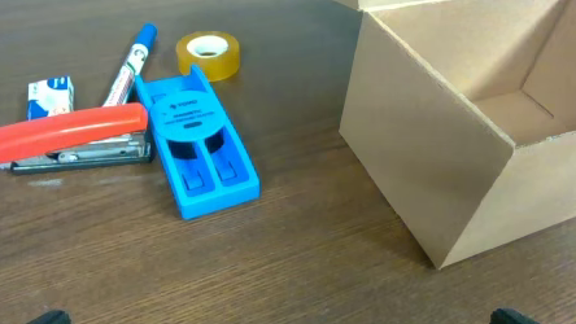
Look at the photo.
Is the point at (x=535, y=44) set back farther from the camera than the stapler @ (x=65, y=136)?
yes

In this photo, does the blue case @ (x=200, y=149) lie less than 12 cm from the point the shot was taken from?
no

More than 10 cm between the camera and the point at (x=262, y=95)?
yes

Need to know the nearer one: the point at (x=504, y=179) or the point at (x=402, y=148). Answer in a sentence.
That would be the point at (x=504, y=179).

